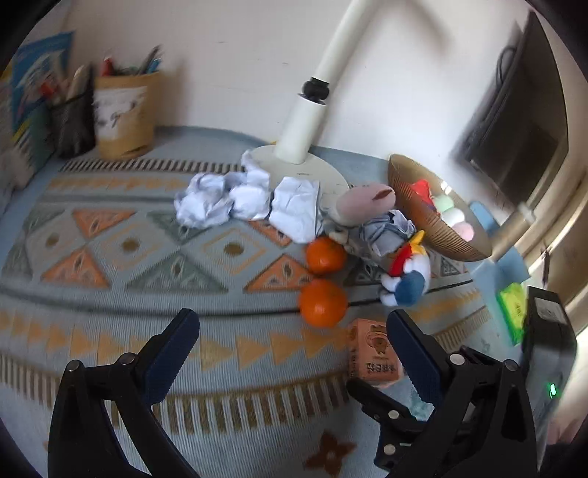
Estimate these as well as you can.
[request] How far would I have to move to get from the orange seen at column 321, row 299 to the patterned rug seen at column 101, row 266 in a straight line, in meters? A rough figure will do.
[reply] Estimated: 0.19 meters.
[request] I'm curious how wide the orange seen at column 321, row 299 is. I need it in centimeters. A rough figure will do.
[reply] Looks like 4 centimeters.
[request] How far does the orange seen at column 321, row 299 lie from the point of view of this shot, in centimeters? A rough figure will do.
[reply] Around 17 centimeters.
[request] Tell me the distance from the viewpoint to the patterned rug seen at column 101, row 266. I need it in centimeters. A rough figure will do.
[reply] Somewhere near 14 centimeters.
